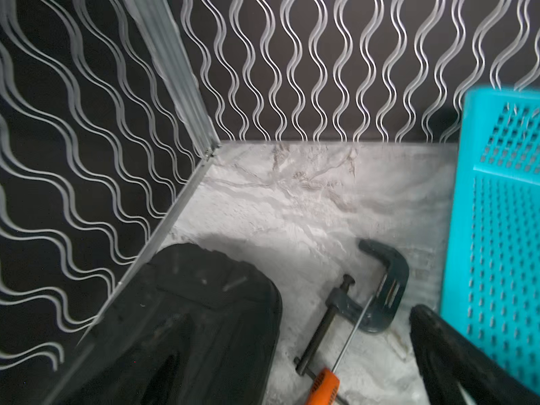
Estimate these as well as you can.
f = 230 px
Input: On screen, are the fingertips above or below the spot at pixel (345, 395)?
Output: above
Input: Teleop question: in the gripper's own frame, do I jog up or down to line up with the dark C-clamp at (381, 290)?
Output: down
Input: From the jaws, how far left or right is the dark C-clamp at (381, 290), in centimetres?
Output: right by 7.8
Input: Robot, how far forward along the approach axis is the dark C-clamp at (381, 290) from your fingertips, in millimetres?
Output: 99
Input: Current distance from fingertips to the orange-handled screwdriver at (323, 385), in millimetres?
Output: 120
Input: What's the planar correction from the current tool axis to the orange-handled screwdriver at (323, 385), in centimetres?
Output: right by 1.5 and down by 11.6
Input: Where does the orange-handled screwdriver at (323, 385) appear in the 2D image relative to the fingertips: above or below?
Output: below
